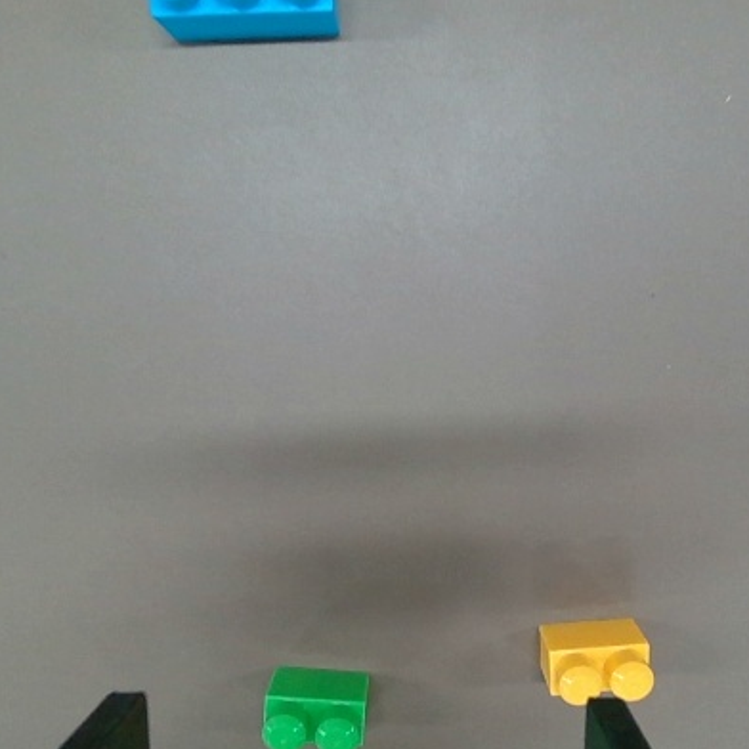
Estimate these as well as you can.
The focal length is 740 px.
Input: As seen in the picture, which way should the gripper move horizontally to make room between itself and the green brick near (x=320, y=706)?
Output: right
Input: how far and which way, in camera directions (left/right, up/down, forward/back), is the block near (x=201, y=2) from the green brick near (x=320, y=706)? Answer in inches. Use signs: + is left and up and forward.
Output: [+2.0, +15.3, -3.1]
